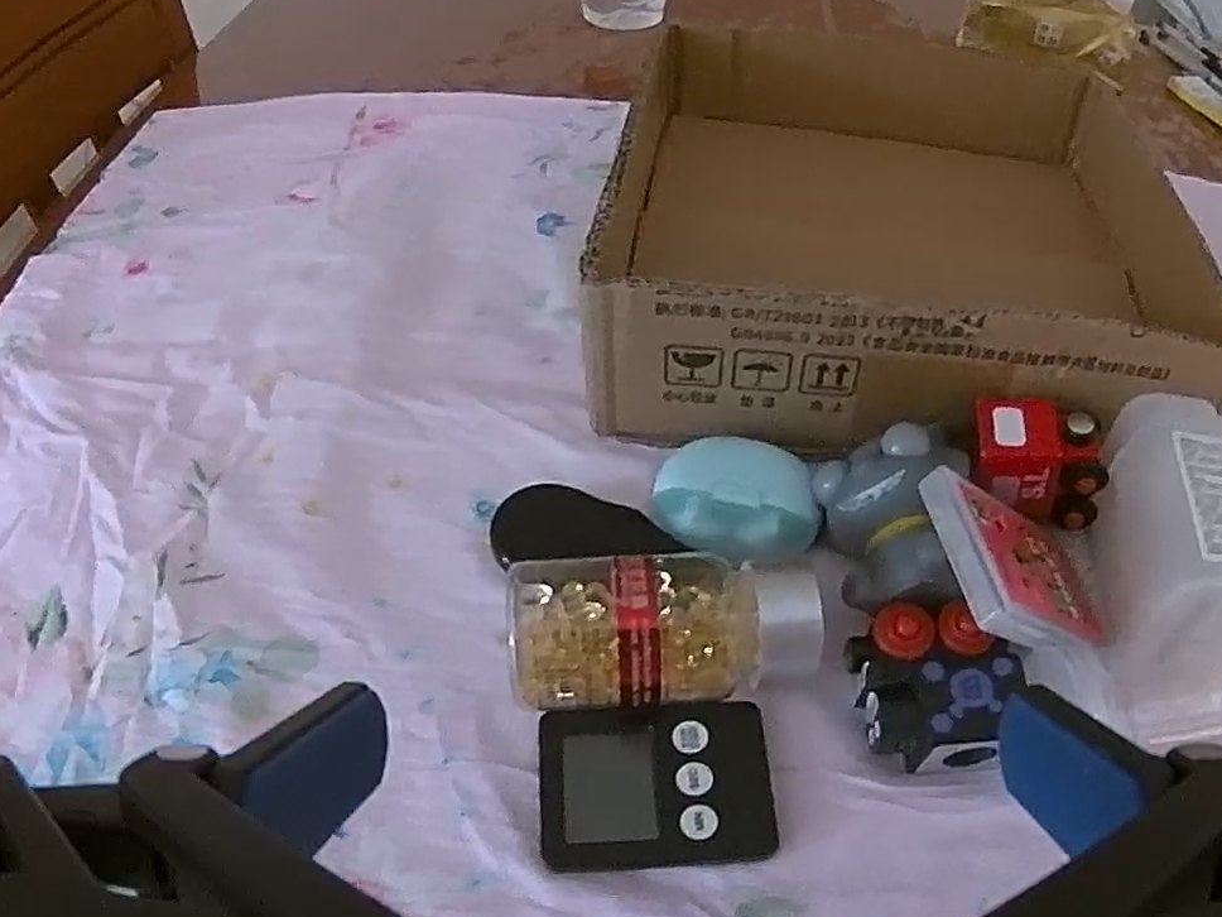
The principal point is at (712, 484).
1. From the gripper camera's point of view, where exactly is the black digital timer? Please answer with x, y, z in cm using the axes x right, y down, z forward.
(-1.3, 9.4, 26.6)
